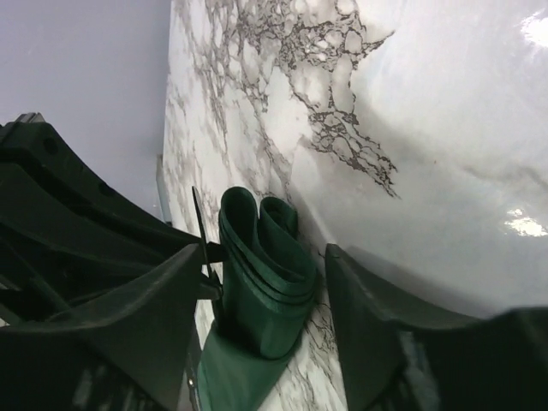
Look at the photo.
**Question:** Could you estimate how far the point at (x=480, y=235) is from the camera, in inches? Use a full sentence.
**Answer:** The point at (x=480, y=235) is at a depth of 3.7 inches.

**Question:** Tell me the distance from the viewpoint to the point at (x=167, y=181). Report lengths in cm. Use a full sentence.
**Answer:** Seen from the camera, the point at (x=167, y=181) lies at a depth of 65.4 centimeters.

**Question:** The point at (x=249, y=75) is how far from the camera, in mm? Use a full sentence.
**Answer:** Measured from the camera, the point at (x=249, y=75) is 243 millimeters away.

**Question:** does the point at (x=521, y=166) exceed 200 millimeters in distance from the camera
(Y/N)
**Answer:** N.

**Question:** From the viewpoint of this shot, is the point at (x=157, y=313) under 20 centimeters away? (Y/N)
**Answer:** Y.

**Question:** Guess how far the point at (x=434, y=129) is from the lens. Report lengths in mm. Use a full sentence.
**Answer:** Measured from the camera, the point at (x=434, y=129) is 106 millimeters away.

